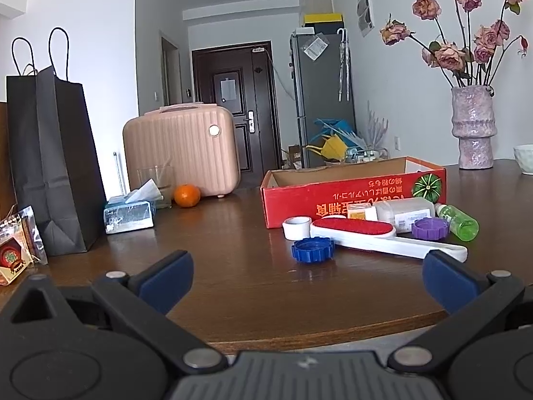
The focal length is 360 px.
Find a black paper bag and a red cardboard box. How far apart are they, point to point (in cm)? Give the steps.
Black paper bag: pixel (52, 154), depth ~ 49.7 cm
Red cardboard box: pixel (315, 193), depth ~ 59.3 cm
Offset in the image plane ~ 44.8 cm
Depth offset = 59.3 - 49.7 = 9.6 cm
Straight-line distance = sqrt(offset in the image plane**2 + depth offset**2) = sqrt(44.8**2 + 9.6**2) = 45.8 cm
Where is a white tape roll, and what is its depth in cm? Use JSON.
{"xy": [296, 228], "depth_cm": 53.2}
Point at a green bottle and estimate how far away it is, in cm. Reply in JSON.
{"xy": [465, 228], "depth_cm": 44.0}
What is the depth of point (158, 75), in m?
3.531
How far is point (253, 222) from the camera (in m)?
0.653
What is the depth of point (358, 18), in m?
2.832
